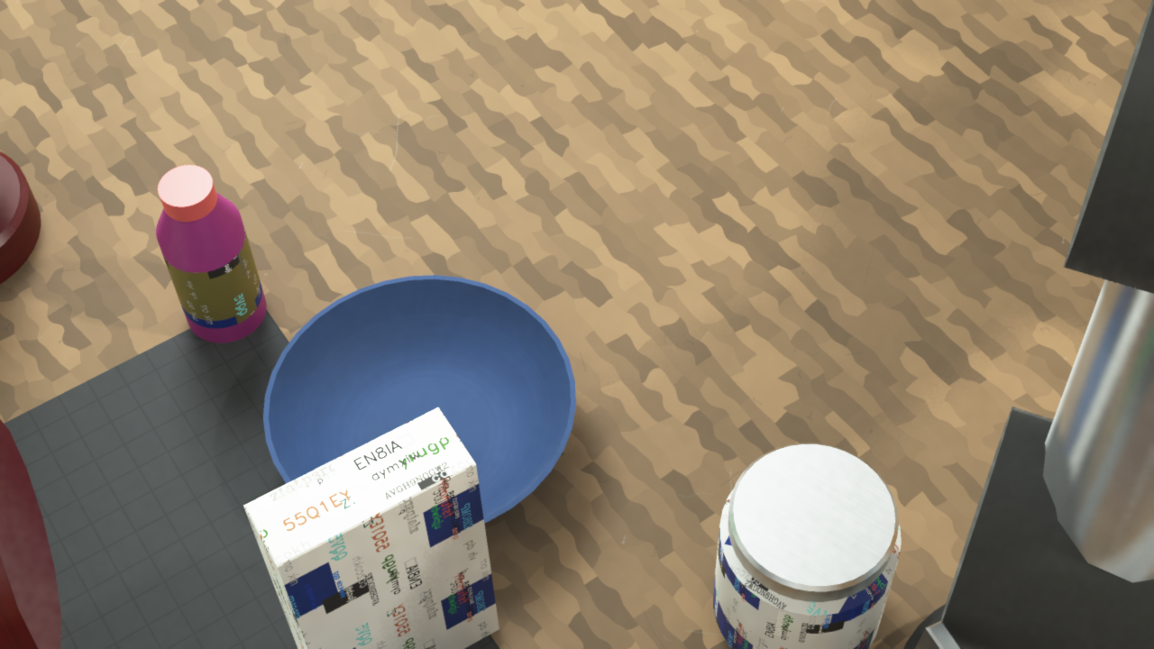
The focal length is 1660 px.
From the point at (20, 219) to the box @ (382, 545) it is forty centimetres.
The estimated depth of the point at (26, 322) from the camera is one hundred one centimetres.
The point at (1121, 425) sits sixty-one centimetres from the camera.
